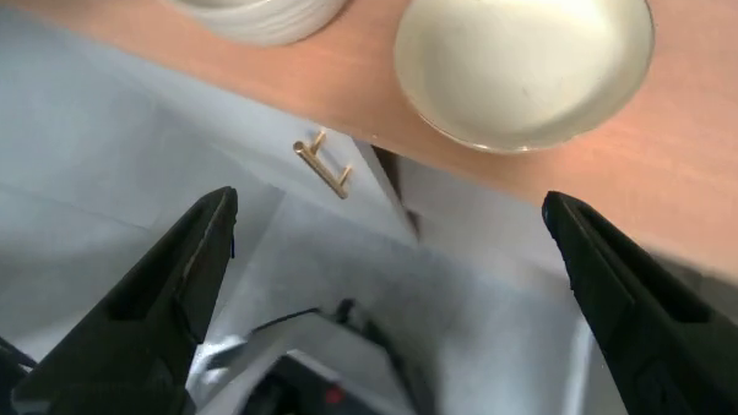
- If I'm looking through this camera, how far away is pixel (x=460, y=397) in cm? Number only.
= 88.6
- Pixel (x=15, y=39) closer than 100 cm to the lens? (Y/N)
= Y
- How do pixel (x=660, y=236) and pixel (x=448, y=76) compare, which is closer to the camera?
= pixel (x=660, y=236)
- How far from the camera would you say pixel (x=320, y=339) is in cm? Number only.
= 78.9
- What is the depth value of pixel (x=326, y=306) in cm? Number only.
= 101.2
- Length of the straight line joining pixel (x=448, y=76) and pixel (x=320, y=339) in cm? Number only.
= 64.7
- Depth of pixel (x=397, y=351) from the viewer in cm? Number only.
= 94.1
